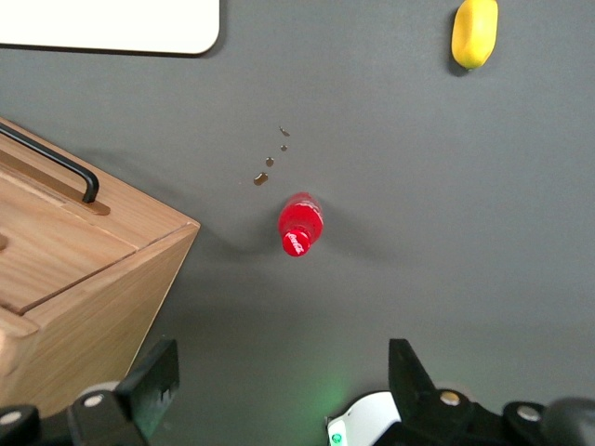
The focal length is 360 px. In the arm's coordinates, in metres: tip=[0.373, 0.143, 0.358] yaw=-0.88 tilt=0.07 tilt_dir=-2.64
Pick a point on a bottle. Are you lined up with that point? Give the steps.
Bottle: at (301, 223)
Spot straight below the gripper: (295, 241)
Gap right in the image: about 0.006 m
Gap up in the image: about 0.008 m
Image right, in the arm's axes = (cos(yaw), sin(yaw)) = (cos(-0.88), sin(-0.88)) = (0.637, -0.771)
Image up, in the arm's axes = (-sin(yaw), cos(yaw)) = (0.771, 0.637)
Move = gap right * image right + gap up * image up = 0.006 * (0.637, -0.771) + 0.008 * (0.771, 0.637) = (0.010, 0.000) m
New position = tip + move = (0.373, 0.143) + (0.010, 0.000) = (0.383, 0.143) m
Length of the move = sqrt(0.010^2 + 0.000^2) = 0.010 m
Lined up (within 0.02 m)? 0.010 < 0.02, so yes
